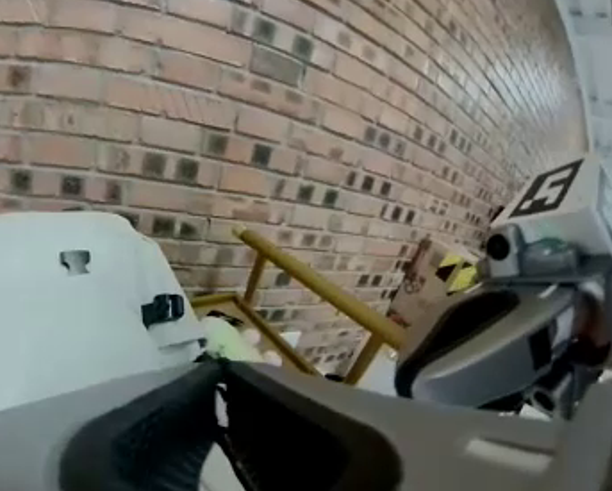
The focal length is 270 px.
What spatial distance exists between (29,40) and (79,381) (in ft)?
1.665

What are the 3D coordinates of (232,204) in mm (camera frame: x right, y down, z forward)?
(-149, -86, 540)

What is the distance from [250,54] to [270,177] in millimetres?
249

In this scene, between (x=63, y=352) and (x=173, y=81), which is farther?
(x=173, y=81)

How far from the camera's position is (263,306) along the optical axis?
0.720m

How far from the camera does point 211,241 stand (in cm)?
55.0

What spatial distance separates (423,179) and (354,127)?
0.353 meters

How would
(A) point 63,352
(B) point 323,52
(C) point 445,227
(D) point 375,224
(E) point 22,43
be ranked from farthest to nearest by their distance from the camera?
(C) point 445,227 > (D) point 375,224 > (B) point 323,52 > (E) point 22,43 > (A) point 63,352

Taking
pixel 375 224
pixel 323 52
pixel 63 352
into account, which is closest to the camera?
pixel 63 352

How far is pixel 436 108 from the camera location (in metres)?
0.763

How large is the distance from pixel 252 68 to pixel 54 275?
18.56 inches

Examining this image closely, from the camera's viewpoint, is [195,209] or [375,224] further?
[375,224]

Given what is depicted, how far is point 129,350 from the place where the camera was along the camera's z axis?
192 mm

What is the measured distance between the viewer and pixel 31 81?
0.777 ft

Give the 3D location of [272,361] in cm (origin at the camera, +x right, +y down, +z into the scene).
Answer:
(-4.3, 16.7, 37.0)

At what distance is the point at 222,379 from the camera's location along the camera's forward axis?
0.321 ft

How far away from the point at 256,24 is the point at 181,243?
46.0cm

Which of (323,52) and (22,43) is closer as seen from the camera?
(22,43)

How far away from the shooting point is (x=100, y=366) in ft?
0.537

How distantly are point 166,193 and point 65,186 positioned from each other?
19.1cm

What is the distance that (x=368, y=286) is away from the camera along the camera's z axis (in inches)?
37.15

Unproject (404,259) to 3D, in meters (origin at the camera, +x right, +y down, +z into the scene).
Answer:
(0.353, 0.051, 0.992)

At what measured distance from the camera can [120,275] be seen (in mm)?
231
